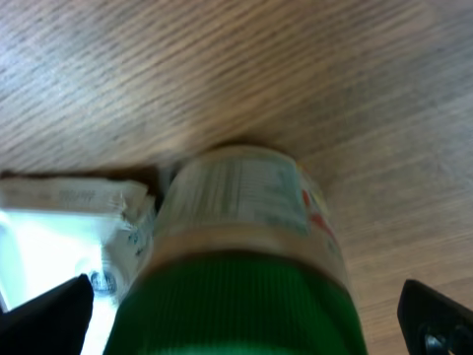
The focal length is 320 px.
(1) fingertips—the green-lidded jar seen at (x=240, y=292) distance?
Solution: 0.032 meters.
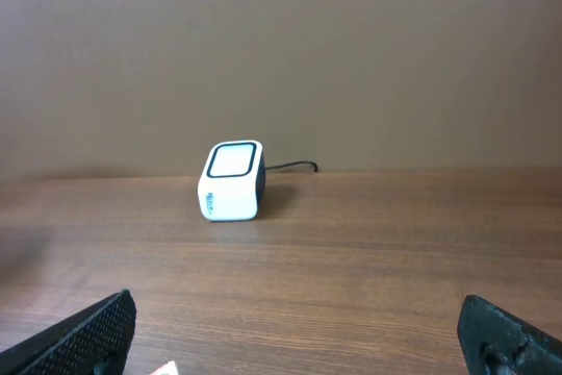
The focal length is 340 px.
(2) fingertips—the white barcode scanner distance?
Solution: 0.416 meters.
